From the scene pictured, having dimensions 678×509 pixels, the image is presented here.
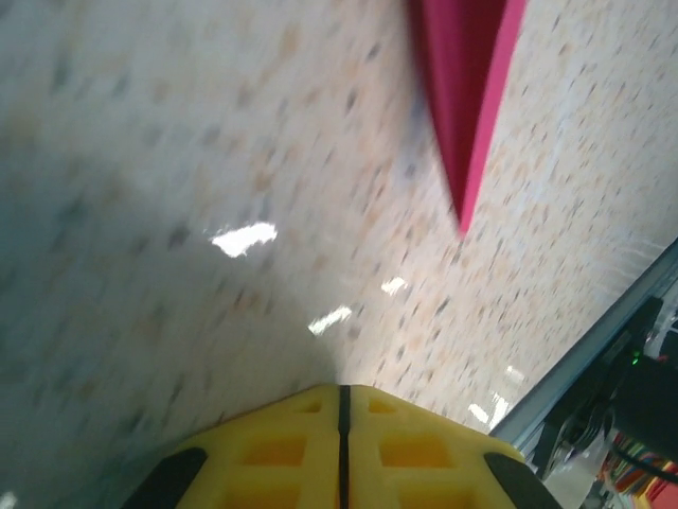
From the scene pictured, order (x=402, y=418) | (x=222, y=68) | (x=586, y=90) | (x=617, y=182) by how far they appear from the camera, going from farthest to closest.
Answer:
(x=617, y=182)
(x=586, y=90)
(x=402, y=418)
(x=222, y=68)

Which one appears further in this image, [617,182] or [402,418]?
[617,182]

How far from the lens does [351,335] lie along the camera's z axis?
0.297ft

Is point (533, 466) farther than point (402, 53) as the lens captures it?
Yes

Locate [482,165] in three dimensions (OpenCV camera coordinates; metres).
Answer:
(0.028, -0.017, 0.080)

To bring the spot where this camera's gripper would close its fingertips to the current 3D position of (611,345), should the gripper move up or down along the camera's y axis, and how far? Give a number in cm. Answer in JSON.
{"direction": "down", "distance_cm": 3.5}

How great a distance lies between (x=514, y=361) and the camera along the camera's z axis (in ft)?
0.572

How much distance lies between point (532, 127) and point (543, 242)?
0.051 m

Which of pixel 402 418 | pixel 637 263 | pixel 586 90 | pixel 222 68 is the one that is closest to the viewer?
pixel 222 68

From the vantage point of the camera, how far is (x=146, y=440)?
6.5cm

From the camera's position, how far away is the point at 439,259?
0.337 feet

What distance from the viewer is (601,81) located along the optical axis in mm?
127

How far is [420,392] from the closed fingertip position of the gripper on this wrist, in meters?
0.040

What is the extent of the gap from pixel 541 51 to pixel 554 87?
1.5 cm

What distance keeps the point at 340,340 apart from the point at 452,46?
0.196 ft

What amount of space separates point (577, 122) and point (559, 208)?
1.18 inches

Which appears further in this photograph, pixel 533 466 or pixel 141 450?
pixel 533 466

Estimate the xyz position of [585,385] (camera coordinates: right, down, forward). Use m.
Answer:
(0.170, 0.091, 0.282)

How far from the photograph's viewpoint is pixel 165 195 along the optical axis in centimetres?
5.3

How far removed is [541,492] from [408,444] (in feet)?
0.073

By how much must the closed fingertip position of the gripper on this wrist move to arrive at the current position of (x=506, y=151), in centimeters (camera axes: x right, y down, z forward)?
(4.2, -6.1, 1.2)

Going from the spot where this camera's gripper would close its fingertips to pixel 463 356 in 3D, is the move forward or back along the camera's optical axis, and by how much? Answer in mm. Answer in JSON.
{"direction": "forward", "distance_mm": 43}

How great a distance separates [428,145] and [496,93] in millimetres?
16

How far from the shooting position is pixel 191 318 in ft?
0.203

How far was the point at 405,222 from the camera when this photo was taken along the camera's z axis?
88mm

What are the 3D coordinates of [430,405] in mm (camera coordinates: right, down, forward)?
(30, 49, 134)

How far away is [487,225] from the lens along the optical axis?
0.113m
